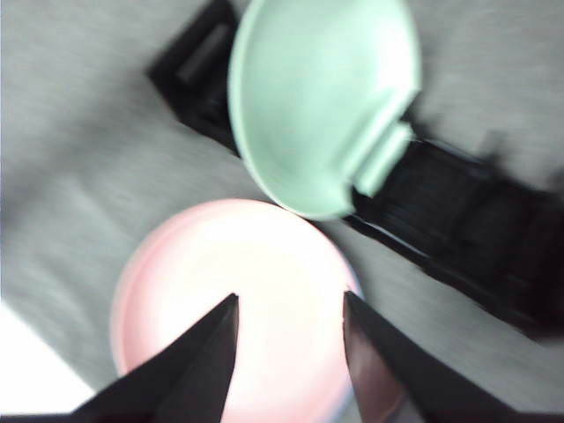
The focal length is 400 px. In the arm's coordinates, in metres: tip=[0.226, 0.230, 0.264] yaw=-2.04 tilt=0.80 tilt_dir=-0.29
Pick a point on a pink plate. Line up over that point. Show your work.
Pink plate: at (248, 248)
Where the gripper would land: (337, 355)
Offset right in the image ~ -0.080 m
Offset up in the image ~ 0.094 m
Image right, in the arm's axes = (cos(yaw), sin(yaw)) = (cos(-2.04), sin(-2.04)) = (-0.452, -0.892)
Image up, in the arm's axes = (-sin(yaw), cos(yaw)) = (0.892, -0.452)
Move = offset right * image right + offset up * image up = -0.080 * (-0.452, -0.892) + 0.094 * (0.892, -0.452) = (0.120, 0.029) m
Goal = tip + move = (0.226, 0.230) + (0.120, 0.029) = (0.346, 0.259) m
Length of the move = sqrt(0.120**2 + 0.029**2) = 0.123 m
Lined up before the move (within 0.02 m)? 0.123 >= 0.02, so no
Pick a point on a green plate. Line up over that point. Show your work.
Green plate: at (323, 70)
Where the gripper would land: (337, 355)
Offset right in the image ~ 0.003 m
Offset up in the image ~ 0.215 m
Image right, in the arm's axes = (cos(yaw), sin(yaw)) = (cos(-2.04), sin(-2.04)) = (-0.452, -0.892)
Image up, in the arm's axes = (-sin(yaw), cos(yaw)) = (0.892, -0.452)
Move = offset right * image right + offset up * image up = 0.003 * (-0.452, -0.892) + 0.215 * (0.892, -0.452) = (0.190, -0.100) m
Goal = tip + move = (0.226, 0.230) + (0.190, -0.100) = (0.416, 0.130) m
Length of the move = sqrt(0.190**2 + (-0.100)**2) = 0.215 m
Lined up before the move (within 0.02 m)? 0.215 >= 0.02, so no
